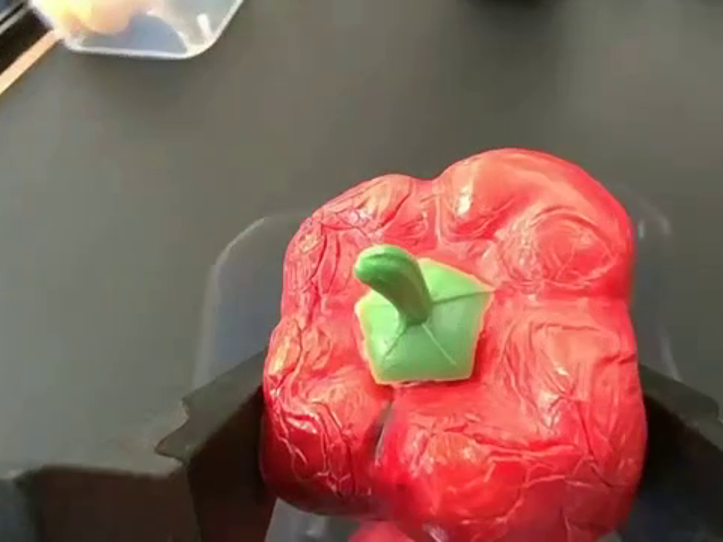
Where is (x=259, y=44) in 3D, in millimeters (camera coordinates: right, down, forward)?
(-74, -167, 363)

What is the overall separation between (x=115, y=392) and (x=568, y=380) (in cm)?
21.3

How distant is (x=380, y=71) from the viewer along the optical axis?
1.085 ft

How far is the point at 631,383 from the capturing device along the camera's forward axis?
0.063 m

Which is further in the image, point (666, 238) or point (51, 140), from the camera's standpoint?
point (51, 140)

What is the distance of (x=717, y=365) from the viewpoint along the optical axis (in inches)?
7.74

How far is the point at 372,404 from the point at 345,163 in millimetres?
232

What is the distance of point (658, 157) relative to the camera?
0.265 metres

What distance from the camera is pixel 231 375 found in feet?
0.280

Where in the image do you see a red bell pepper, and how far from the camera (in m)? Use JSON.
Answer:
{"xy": [458, 339], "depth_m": 0.066}

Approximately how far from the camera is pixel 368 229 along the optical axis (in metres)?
0.081

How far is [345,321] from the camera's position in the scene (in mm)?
75

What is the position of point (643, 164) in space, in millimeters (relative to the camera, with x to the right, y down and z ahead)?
(158, -59, 263)

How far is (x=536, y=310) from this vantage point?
6.7cm

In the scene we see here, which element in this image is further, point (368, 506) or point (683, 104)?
point (683, 104)

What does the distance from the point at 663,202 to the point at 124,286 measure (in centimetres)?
28.2

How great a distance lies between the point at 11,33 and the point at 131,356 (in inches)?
12.38

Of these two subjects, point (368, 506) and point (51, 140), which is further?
point (51, 140)
